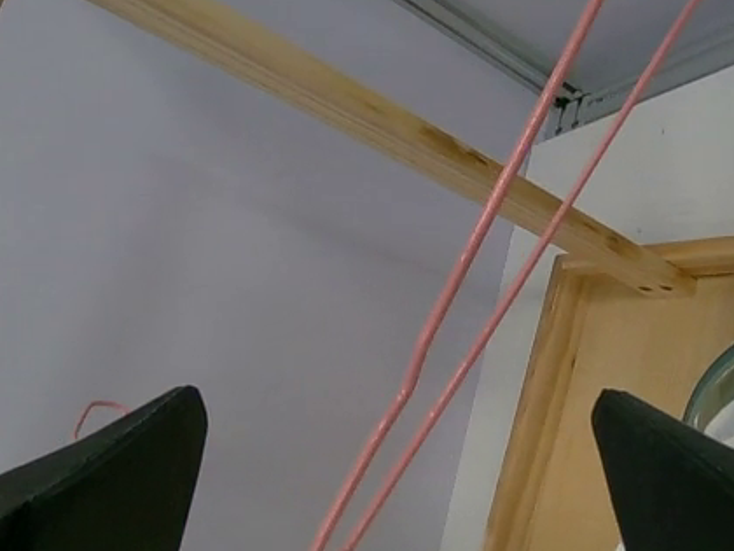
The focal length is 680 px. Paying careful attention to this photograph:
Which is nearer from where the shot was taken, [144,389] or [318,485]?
[144,389]

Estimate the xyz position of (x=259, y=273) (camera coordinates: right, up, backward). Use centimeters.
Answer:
(-10.8, 0.1, -70.4)

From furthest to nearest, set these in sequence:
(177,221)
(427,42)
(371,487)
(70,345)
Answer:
1. (427,42)
2. (371,487)
3. (177,221)
4. (70,345)

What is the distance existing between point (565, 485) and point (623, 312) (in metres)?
0.176

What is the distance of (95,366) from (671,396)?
0.509 metres

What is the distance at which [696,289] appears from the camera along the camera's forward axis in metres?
0.579

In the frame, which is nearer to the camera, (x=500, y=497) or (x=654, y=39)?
(x=500, y=497)

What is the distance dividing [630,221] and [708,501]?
64.4cm

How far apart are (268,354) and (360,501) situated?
19.2 cm

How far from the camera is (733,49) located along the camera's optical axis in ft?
2.236

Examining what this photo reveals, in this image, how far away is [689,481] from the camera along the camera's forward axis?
9.7 centimetres

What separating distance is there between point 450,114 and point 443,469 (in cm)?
42.9

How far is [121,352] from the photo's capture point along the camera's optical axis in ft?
2.079

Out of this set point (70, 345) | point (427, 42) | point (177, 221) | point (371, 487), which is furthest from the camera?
point (427, 42)

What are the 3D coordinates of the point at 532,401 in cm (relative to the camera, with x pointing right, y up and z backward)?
(16.2, -12.4, -65.4)

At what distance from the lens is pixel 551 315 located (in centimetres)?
67.4

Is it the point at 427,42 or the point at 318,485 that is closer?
the point at 318,485

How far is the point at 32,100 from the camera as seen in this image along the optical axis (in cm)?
62.7

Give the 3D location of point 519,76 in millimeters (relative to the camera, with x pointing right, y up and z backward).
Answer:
(201, 260, -895)

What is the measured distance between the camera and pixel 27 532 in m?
0.080

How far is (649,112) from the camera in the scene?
0.723m

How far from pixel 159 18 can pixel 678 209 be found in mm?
485

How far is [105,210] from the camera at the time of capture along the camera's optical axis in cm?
64.3
